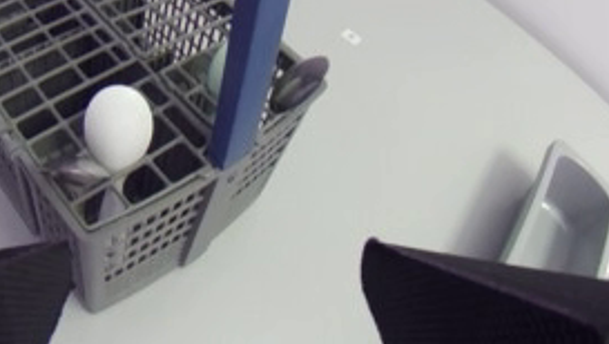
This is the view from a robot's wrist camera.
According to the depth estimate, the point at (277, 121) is 23.4 centimetres from the camera.
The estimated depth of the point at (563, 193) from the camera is 43.2 centimetres.
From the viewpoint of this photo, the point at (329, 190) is 37.8 centimetres away.
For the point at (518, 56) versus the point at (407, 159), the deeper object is the point at (518, 56).
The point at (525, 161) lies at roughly 47.6 centimetres from the camera.
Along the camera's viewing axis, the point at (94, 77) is 22.1 centimetres out.
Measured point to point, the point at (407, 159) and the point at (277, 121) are 21.3 centimetres apart.
